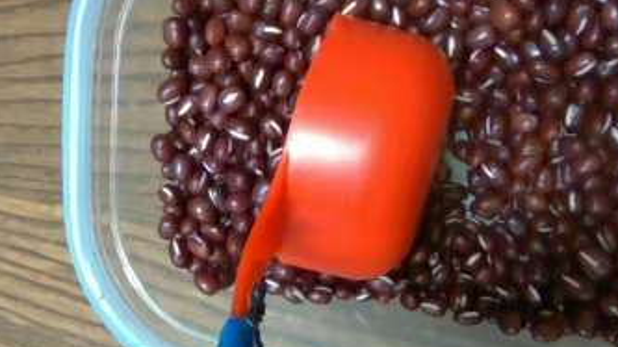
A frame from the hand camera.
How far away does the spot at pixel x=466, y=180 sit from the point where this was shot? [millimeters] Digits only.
164
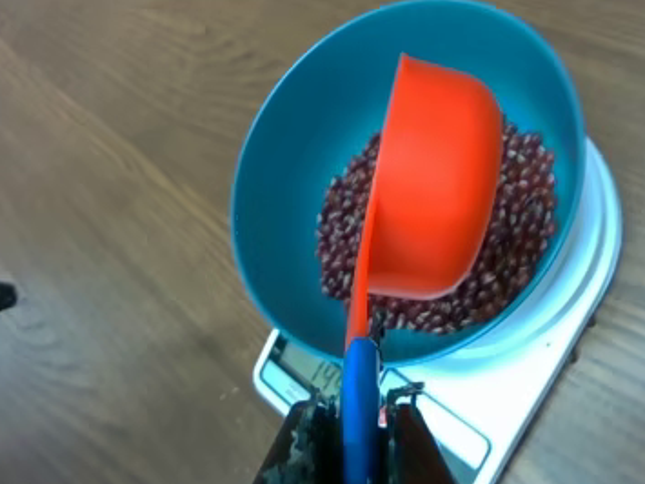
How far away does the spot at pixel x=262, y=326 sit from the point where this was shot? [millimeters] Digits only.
396
